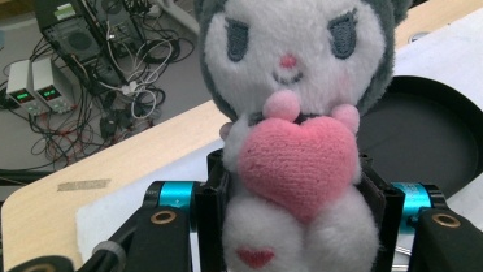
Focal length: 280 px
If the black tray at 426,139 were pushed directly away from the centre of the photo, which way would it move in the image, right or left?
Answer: right
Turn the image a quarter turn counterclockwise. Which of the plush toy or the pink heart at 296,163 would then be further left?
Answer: the plush toy
